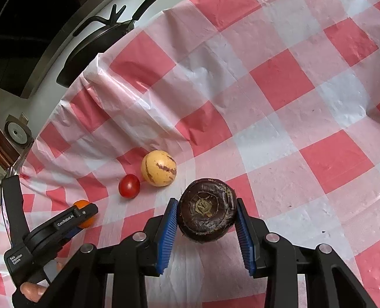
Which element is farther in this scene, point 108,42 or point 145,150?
point 108,42

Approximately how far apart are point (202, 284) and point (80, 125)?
0.774 ft

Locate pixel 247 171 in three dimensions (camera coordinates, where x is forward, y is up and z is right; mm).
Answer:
(166, -17, 55)

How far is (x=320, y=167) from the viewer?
0.121 m

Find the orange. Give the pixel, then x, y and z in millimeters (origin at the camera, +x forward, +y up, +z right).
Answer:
[80, 204], at (232, -75, -172)

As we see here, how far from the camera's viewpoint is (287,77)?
16.1 centimetres

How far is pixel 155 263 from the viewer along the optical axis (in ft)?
0.202

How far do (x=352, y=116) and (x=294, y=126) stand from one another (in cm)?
7.0

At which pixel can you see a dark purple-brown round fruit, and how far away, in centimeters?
(207, 210), 10.2 centimeters

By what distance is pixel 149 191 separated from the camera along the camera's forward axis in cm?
23.1

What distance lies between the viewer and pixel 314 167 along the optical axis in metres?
0.125

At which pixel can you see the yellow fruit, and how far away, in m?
(159, 167), 0.197 m

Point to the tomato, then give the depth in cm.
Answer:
[129, 185], 23.1 cm

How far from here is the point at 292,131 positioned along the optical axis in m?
0.162

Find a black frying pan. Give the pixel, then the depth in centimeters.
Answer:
[94, 51], 36.9 centimeters

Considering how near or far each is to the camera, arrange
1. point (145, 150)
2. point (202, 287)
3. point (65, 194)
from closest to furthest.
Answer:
point (202, 287), point (145, 150), point (65, 194)

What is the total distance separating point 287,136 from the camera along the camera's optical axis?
0.539 feet

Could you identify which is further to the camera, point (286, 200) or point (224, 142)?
point (224, 142)

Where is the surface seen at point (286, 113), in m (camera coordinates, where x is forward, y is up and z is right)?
(0.170, 0.044, 0.103)

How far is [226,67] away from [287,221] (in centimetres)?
15.8

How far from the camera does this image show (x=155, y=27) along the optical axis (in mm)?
146

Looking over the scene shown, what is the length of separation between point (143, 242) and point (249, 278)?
0.080 meters
